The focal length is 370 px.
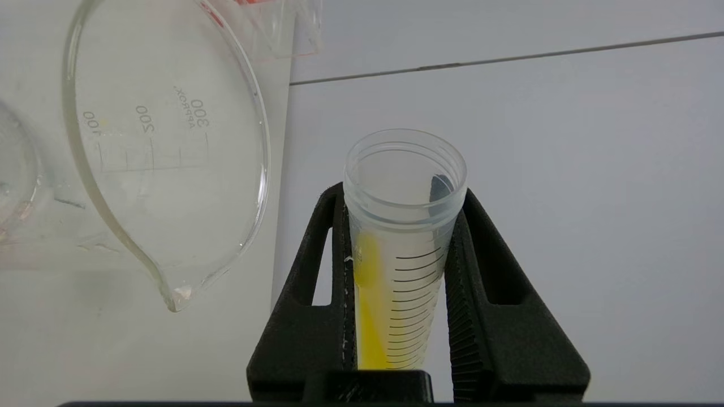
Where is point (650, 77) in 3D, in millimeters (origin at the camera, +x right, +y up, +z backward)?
(287, 132, -367)

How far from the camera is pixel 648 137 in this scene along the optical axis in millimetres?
351

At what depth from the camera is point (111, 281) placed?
189 mm

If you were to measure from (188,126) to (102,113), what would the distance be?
2.65 inches

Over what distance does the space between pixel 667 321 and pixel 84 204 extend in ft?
1.383

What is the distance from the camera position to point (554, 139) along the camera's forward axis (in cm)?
36.7

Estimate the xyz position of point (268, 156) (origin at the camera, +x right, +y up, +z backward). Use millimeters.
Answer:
(-97, 52, -372)

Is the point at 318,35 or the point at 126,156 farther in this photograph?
the point at 318,35

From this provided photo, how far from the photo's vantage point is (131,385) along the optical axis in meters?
0.198

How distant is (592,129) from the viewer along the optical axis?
0.363 meters

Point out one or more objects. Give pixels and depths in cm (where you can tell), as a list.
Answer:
- tube [403, 265]: 10.7 cm
- beaker [169, 141]

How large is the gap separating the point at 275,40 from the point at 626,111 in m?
0.343

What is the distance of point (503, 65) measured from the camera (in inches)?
15.71

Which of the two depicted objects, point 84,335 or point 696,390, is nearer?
point 84,335

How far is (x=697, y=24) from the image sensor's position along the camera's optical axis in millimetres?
372

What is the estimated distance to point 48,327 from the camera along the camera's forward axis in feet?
0.518

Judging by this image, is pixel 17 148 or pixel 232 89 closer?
pixel 17 148

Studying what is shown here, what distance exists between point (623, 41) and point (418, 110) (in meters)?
0.222
